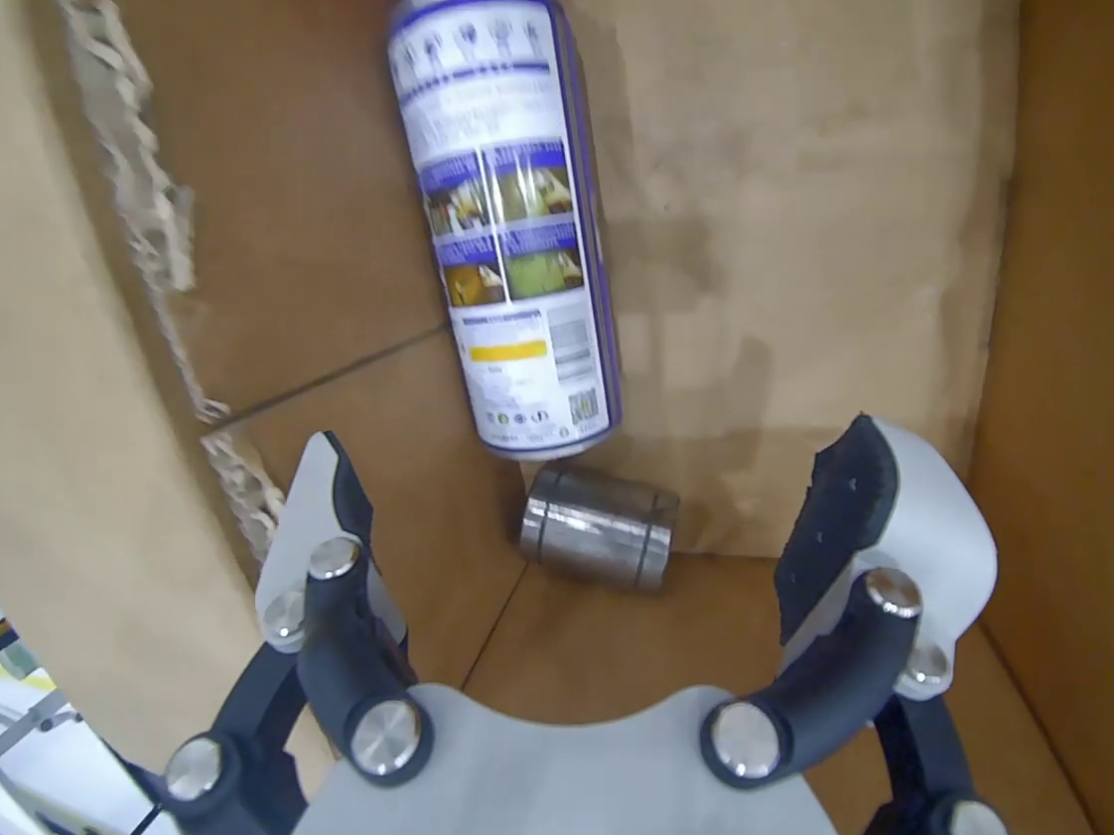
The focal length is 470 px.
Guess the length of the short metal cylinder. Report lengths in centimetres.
That's around 7.0 cm.
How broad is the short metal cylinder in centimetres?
Maybe 4.8 cm.
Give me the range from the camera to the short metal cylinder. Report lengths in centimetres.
About 21.3 cm.
